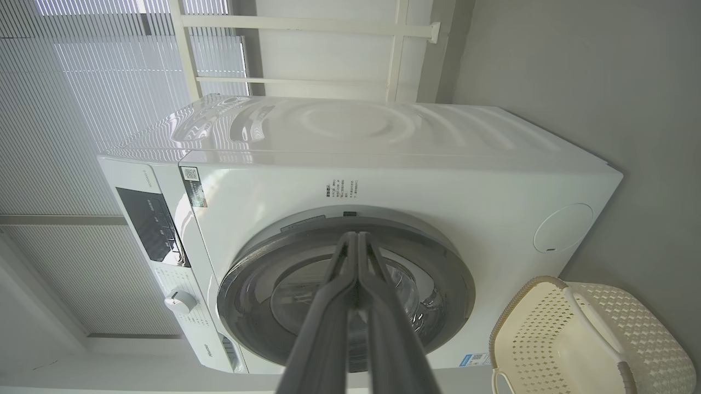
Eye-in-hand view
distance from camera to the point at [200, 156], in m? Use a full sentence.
Relative to the camera, the point at [200, 156] sits at a depth of 0.383 metres.
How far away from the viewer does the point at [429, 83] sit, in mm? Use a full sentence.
From where the picture was taken, the point at [429, 83] is about 1033 millimetres away.
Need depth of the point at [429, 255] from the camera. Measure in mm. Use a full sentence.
The distance from the camera to the point at [429, 255] is 399 millimetres.
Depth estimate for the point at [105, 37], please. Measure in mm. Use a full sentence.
The camera is separated from the point at [105, 37] by 933 millimetres.
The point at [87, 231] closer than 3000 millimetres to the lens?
yes
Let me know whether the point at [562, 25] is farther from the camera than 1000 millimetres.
no
